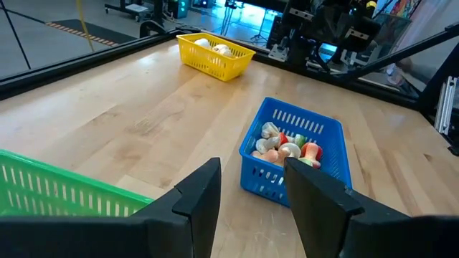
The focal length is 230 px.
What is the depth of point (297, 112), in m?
0.343
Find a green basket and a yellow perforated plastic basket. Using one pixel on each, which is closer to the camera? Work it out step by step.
Green basket: at (44, 190), depth ~ 17.3 cm
Yellow perforated plastic basket: at (225, 67), depth ~ 49.1 cm
Comparison: 17.3 < 49.1
Answer: green basket
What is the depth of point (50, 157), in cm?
24.3
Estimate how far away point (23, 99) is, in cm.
31.0
